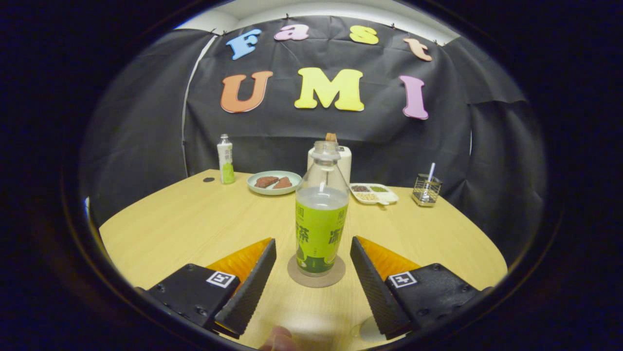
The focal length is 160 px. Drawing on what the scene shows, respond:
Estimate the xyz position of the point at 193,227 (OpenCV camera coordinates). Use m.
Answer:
(-0.276, 0.127, 0.256)

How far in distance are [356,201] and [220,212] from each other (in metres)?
0.398

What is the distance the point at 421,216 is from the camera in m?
0.373

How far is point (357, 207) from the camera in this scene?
43.5 cm

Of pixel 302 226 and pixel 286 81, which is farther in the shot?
pixel 286 81

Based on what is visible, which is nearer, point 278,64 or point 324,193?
point 324,193

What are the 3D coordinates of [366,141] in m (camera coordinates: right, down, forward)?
(0.240, -0.203, 0.696)

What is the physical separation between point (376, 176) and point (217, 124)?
35.36 inches

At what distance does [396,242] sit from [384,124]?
24.67 inches

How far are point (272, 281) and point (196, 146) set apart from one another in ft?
2.997

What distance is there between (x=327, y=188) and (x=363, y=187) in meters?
0.424

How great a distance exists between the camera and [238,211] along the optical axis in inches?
14.35

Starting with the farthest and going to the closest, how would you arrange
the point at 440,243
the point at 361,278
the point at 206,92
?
the point at 206,92
the point at 440,243
the point at 361,278

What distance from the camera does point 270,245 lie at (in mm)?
126

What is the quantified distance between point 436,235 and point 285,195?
1.530 ft

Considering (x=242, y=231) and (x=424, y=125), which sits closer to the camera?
(x=242, y=231)

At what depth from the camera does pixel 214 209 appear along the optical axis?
0.354 m

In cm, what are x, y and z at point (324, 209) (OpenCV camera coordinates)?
(0.9, 3.4, 14.8)

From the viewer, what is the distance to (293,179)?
24.09 inches

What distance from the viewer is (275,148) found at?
28.53 inches

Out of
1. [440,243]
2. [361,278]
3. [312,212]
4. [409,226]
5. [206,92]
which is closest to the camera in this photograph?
[361,278]

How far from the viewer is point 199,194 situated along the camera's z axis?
431 mm

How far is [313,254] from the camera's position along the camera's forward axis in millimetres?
170
